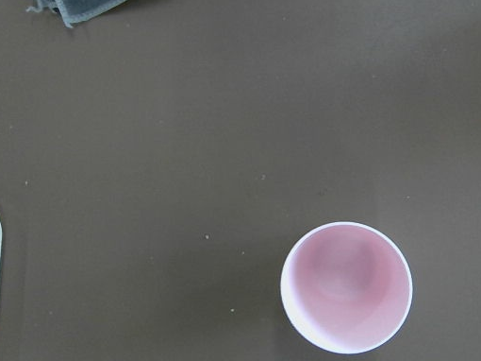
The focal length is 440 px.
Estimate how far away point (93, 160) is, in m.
0.365
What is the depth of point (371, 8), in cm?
35.3
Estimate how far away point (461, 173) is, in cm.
33.6
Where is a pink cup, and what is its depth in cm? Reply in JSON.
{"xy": [346, 286], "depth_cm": 33.5}
